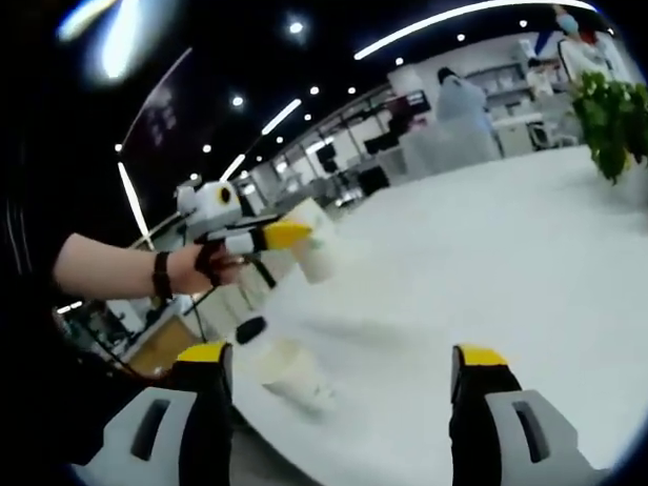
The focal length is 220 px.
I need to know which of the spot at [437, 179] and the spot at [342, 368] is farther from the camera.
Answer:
The spot at [437, 179]
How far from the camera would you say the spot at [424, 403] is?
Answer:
18.5 cm
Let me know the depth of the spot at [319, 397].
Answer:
22.7 cm
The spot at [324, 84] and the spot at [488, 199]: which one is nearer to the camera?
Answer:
The spot at [488, 199]
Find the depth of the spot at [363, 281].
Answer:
49.6 cm
